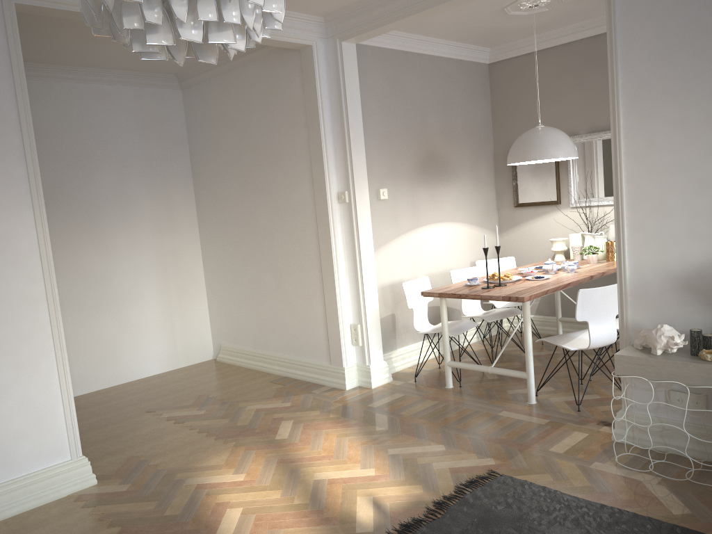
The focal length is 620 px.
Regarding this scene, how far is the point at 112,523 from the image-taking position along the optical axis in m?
2.99

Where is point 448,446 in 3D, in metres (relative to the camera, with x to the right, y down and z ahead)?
(0.53, 0.97, 3.55)

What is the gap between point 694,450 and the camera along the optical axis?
311cm

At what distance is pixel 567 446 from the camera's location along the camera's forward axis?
11.1 feet

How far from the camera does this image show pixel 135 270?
224 inches

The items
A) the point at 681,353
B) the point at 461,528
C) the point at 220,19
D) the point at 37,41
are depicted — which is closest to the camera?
the point at 220,19

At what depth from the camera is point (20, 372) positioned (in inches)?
127

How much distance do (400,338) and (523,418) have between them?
159 centimetres

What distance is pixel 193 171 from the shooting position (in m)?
6.03

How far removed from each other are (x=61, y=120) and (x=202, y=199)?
54.5 inches

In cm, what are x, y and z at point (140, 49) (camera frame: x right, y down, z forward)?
(-38, -40, 108)

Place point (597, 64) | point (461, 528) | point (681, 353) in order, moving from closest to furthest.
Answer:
1. point (461, 528)
2. point (681, 353)
3. point (597, 64)

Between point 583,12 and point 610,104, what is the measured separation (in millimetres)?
2231

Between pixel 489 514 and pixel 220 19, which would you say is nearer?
pixel 220 19

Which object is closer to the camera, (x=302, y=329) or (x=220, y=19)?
(x=220, y=19)

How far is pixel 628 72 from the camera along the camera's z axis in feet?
10.2

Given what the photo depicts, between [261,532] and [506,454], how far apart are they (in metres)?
1.39

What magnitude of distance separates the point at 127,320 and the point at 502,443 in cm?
366

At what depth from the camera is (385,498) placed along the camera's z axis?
3.00 metres

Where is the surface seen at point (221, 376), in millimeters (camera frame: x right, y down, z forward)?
(-1213, 899, 5557)

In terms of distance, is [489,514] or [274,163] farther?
[274,163]

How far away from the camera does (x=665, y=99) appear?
3.00 m

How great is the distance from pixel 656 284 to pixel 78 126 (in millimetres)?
4666
